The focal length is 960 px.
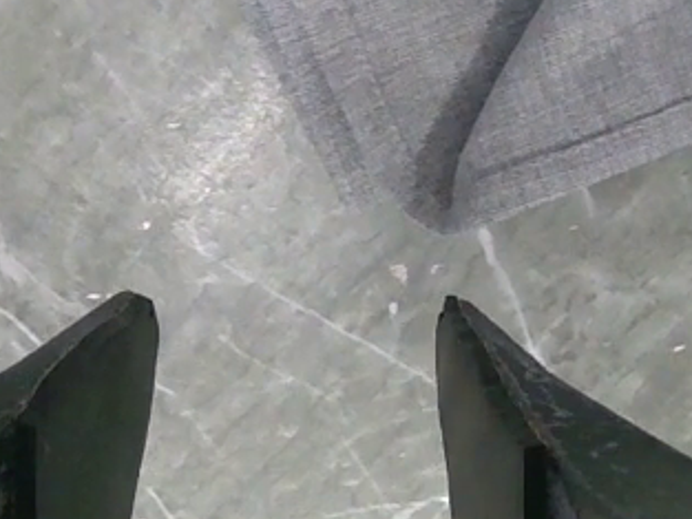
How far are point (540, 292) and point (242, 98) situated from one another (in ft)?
0.364

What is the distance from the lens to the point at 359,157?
244 mm

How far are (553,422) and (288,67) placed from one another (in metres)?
0.147

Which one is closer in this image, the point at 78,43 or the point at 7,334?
the point at 78,43

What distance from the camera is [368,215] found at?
0.256m

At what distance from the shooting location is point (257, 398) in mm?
292

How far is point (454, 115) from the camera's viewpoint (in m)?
0.239

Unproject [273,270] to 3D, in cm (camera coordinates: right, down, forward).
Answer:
(-2.0, 0.3, 26.2)

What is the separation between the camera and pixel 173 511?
12.47 inches

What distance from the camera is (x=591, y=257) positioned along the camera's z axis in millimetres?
279

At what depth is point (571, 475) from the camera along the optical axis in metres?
0.080

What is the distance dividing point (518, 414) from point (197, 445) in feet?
0.716

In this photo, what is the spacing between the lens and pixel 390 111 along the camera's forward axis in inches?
9.26

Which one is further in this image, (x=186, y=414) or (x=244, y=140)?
(x=186, y=414)

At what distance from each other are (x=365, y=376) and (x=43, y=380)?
196mm

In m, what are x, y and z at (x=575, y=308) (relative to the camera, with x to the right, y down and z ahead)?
(0.069, 0.014, 0.290)

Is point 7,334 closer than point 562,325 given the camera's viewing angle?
Yes

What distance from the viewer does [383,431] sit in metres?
0.310

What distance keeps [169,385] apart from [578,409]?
0.199m

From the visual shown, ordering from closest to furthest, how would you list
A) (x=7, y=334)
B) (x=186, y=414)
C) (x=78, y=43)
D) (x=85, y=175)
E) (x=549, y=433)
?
(x=549, y=433) → (x=78, y=43) → (x=85, y=175) → (x=7, y=334) → (x=186, y=414)

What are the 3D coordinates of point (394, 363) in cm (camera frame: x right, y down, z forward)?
(1.5, 3.1, 29.2)

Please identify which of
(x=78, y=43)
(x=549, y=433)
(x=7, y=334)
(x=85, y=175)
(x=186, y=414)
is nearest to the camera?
(x=549, y=433)

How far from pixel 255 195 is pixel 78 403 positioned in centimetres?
14.4
